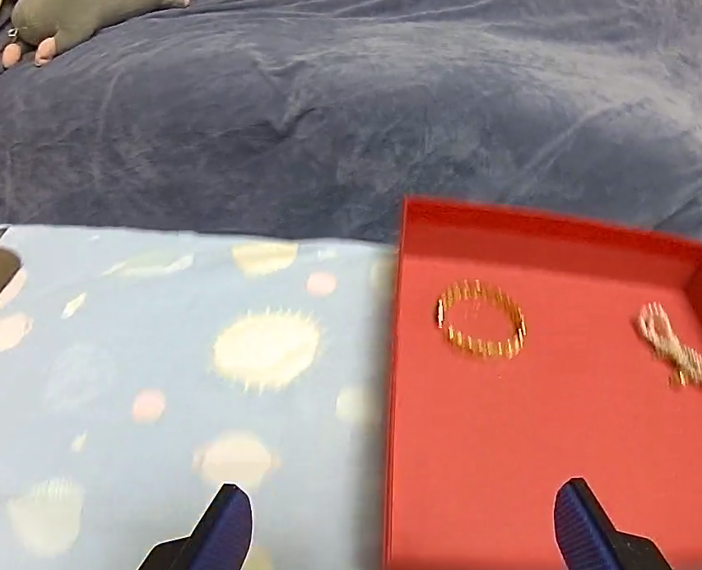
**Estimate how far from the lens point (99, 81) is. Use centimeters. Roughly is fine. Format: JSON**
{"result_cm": 76}

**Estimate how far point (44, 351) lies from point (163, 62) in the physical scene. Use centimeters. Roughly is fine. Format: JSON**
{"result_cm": 63}

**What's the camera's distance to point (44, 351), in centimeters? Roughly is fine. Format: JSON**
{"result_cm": 29}

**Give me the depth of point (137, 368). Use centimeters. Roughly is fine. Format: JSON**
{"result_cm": 28}

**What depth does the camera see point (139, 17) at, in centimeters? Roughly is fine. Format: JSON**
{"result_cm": 92}

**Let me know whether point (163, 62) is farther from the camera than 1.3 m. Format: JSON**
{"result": false}

